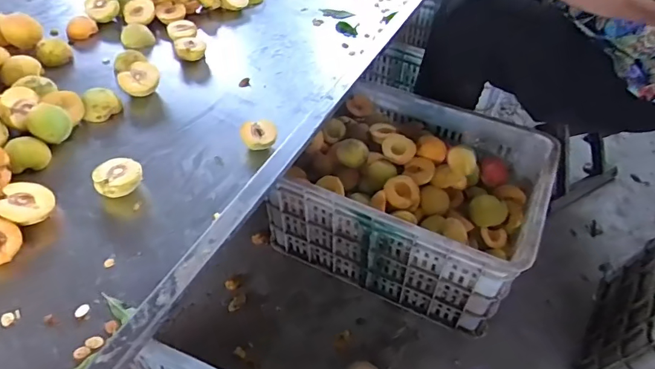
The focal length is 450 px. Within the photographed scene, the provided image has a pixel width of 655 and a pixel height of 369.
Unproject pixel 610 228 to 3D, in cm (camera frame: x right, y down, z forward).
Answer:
(70.2, 10.9, 111.5)

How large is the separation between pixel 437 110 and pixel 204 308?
2.147 feet

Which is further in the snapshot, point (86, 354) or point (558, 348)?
point (558, 348)

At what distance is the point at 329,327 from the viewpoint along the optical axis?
901 mm

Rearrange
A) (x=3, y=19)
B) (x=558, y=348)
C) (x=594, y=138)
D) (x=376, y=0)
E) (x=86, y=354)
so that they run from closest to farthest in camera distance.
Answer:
1. (x=86, y=354)
2. (x=3, y=19)
3. (x=558, y=348)
4. (x=376, y=0)
5. (x=594, y=138)

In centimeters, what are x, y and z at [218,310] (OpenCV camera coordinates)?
(-22.5, 26.0, 93.0)

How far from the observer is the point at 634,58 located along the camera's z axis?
0.82 meters

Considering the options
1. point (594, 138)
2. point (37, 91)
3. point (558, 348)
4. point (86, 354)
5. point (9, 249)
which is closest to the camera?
point (86, 354)

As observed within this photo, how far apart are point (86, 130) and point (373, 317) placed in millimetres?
629

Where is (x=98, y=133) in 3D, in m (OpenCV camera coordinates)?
(-0.359, -0.080, 0.707)

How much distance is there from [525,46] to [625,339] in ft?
2.17

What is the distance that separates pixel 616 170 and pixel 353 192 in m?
0.79

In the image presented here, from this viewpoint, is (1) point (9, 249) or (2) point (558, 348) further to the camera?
(2) point (558, 348)

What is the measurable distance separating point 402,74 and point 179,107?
0.64 m

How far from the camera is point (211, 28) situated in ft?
3.00

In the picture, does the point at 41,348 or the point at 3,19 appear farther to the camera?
the point at 3,19

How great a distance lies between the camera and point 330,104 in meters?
0.72

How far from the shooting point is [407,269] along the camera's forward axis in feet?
2.77

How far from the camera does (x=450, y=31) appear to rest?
93.4 cm

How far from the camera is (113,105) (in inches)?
28.10

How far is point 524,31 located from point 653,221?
591mm

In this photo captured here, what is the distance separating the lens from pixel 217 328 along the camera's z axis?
2.983ft

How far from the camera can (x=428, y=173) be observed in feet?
2.90
